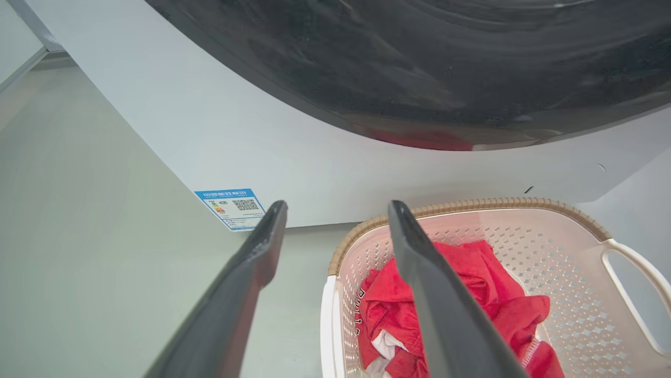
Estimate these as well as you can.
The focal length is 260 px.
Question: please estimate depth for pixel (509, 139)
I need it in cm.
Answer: 21

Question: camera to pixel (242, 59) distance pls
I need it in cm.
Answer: 14

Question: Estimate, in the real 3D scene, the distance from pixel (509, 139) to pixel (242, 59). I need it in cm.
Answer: 21

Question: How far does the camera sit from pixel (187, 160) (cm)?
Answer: 25

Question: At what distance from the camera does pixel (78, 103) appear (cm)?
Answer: 68

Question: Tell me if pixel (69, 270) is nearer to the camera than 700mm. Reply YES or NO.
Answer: YES

